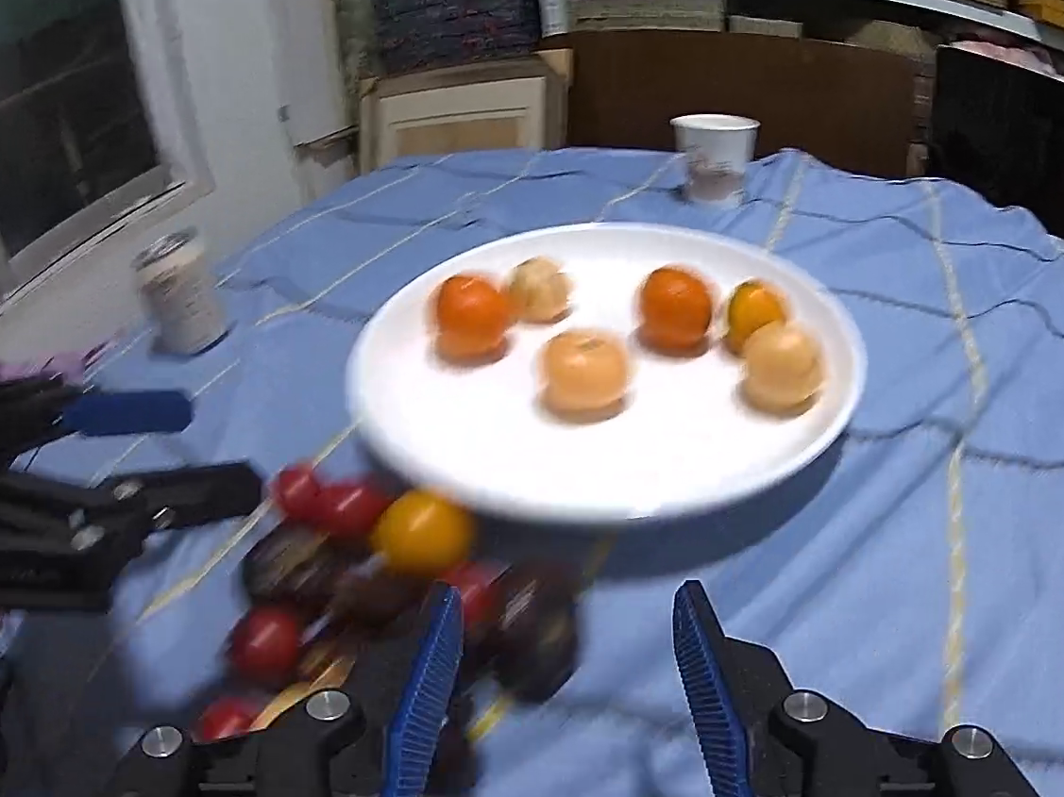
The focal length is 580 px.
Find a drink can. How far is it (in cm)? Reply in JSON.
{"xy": [182, 295], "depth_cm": 35.9}
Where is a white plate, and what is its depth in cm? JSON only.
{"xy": [470, 419], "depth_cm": 28.3}
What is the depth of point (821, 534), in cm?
21.6
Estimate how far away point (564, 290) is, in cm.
33.4
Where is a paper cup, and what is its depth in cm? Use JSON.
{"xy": [712, 158], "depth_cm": 46.7}
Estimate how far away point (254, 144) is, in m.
1.239
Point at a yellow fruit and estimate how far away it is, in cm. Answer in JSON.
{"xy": [420, 533], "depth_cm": 20.2}
